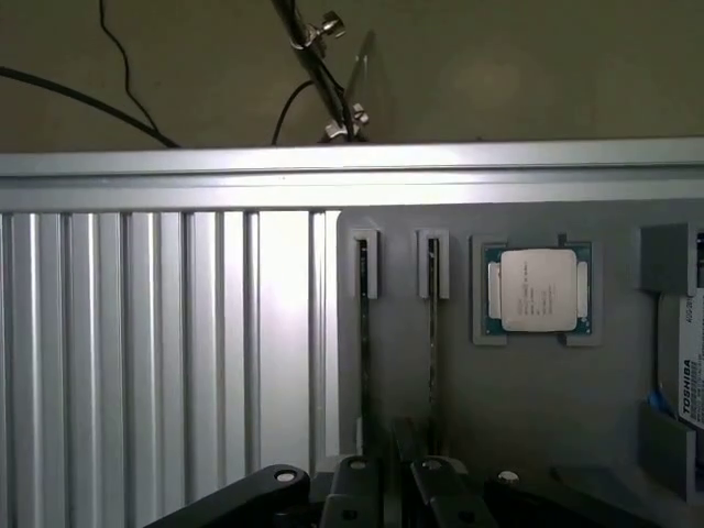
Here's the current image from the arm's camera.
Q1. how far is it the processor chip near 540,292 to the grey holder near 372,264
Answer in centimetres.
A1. Roughly 8.5 centimetres

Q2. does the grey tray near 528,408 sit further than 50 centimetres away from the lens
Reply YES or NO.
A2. NO

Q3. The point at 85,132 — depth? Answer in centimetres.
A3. Roughly 113.0 centimetres

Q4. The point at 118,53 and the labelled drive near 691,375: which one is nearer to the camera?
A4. The labelled drive near 691,375

